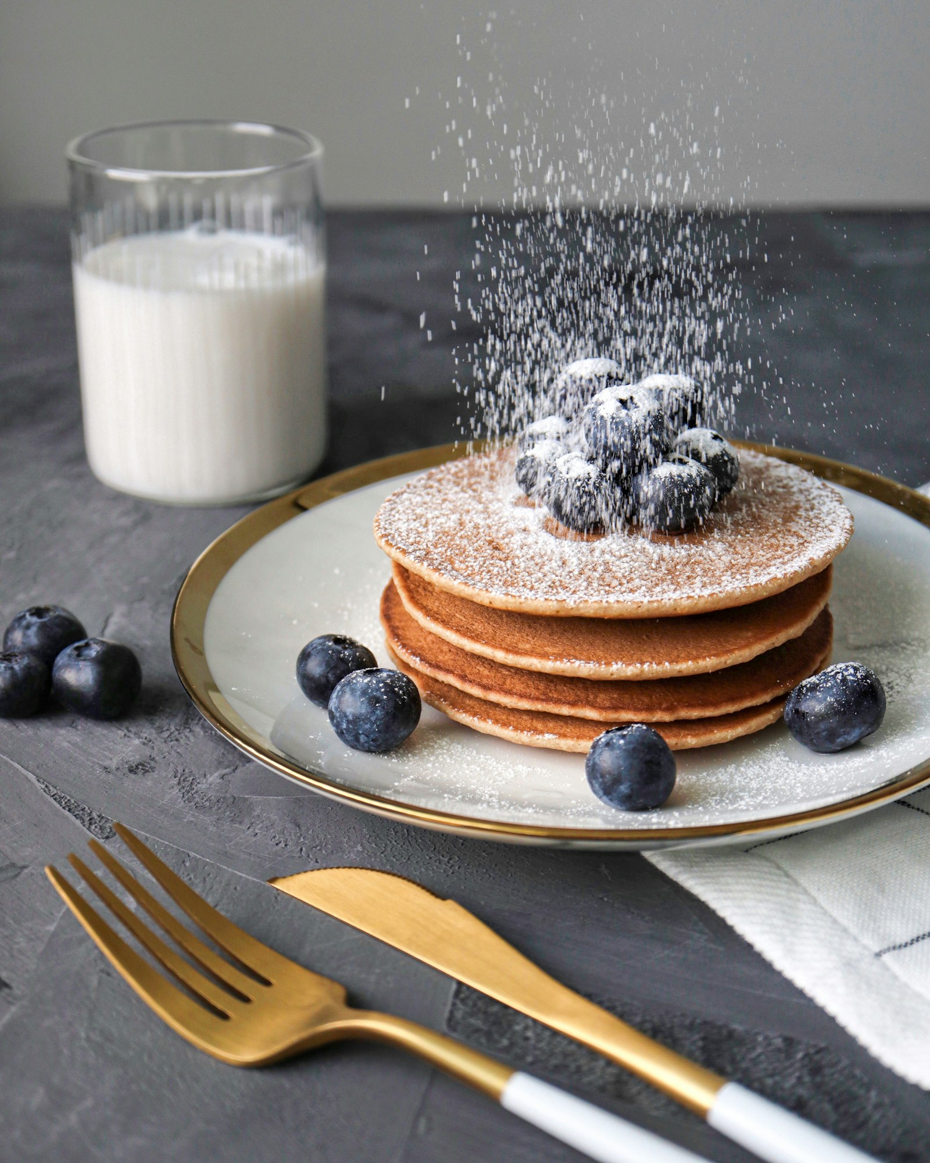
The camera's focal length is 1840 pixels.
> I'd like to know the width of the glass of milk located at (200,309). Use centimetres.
6.7cm.
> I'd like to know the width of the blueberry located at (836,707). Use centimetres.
2.0cm.
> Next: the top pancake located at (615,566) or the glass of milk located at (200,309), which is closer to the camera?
The top pancake.
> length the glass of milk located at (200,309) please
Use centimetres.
10.4cm.
